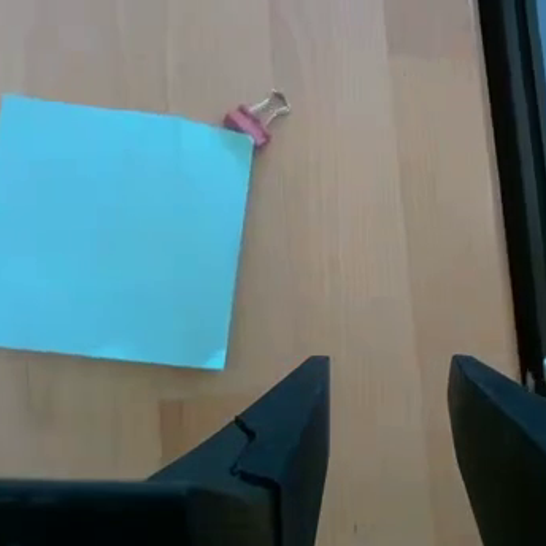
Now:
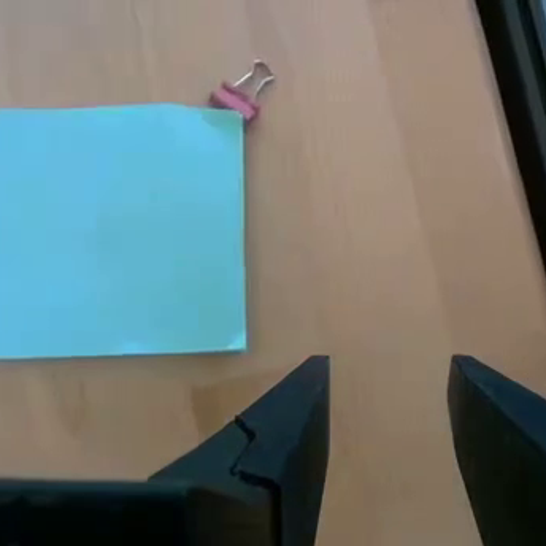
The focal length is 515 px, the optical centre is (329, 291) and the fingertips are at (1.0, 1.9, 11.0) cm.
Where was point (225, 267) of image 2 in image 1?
[216, 285]
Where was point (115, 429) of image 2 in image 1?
[79, 433]
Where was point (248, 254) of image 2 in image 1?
[239, 277]
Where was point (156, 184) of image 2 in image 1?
[159, 194]
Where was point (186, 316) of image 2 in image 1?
[169, 328]
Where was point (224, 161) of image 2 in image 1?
[230, 182]
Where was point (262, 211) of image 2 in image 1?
[258, 236]
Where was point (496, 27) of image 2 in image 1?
[499, 87]
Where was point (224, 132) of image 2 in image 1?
[233, 154]
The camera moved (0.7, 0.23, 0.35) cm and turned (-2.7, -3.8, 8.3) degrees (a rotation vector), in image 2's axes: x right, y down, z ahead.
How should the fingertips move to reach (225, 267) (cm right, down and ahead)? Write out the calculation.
Same point in image 1: (216, 285)
Lens distortion: small
With the camera's turn undone = (216, 285) rotated by (2.7, 3.8, -8.3) degrees = (250, 275)
Shift in x = 250 - 225 = 25 px
Pixels from centre = 250 - 329 = -79 px
Depth = (focal length × move right - pixels from centre × move ahead) / shift = (515 × 0.7 - (-79) × 0.35) / 25 = (360.5 - (-27.65)) / 25 = 388.15 / 25 = 15.5 cm
Right of the camera = (x - centre x) × depth / focal length = (225 - 329) × 15.5 / 515 = -3.1 cm
Down from the camera = (y - centre y) × depth / focal length = (267 - 291) × 15.5 / 515 = -0.7 cm
From the fingertips = (right, down, depth) - fingertips = (-3.1, -0.7, 15.5) - (1.0, 1.9, 11.0) = (-4.1, -2.6, 4.5) cm
Between the fingers? no
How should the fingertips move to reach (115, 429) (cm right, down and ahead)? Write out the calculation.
Same point in image 1: (79, 433)
Lens distortion: small
With the camera's turn undone = (79, 433) rotated by (2.7, 3.8, -8.3) degrees = (143, 434)
Shift in x = 143 - 115 = 28 px
Pixels from centre = 143 - 329 = -186 px
Depth = (focal length × move right - pixels from centre × move ahead) / shift = (515 × 0.7 - (-186) × 0.35) / 28 = (360.5 - (-65.1)) / 28 = 425.6 / 28 = 15.2 cm
Right of the camera = (x - centre x) × depth / focal length = (115 - 329) × 15.2 / 515 = -6.3 cm
Down from the camera = (y - centre y) × depth / focal length = (429 - 291) × 15.2 / 515 = 4.1 cm
From the fingertips = (right, down, depth) - fingertips = (-6.3, 4.1, 15.2) - (1.0, 1.9, 11.0) = (-7.3, 2.2, 4.2) cm
Between the fingers? no
